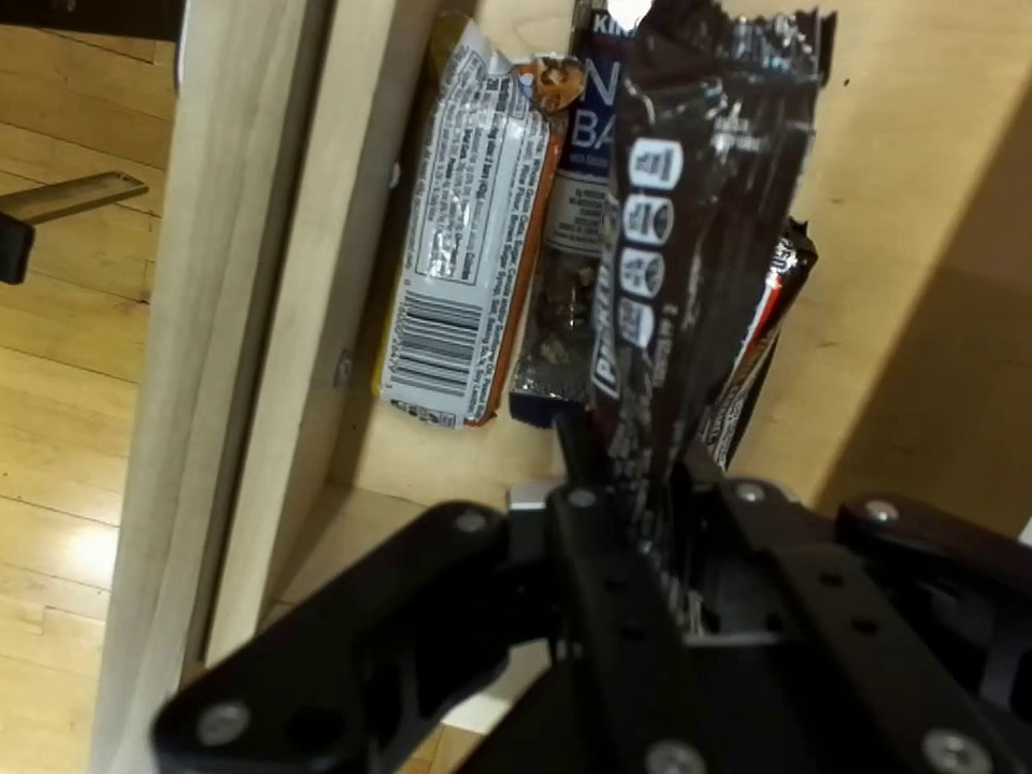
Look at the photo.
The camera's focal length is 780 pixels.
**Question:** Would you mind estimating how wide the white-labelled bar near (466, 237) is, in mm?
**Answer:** 39 mm.

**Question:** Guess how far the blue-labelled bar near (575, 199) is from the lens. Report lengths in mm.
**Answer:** 238 mm.

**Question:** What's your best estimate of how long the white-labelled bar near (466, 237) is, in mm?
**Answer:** 115 mm.

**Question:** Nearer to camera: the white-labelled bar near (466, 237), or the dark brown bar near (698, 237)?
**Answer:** The dark brown bar.

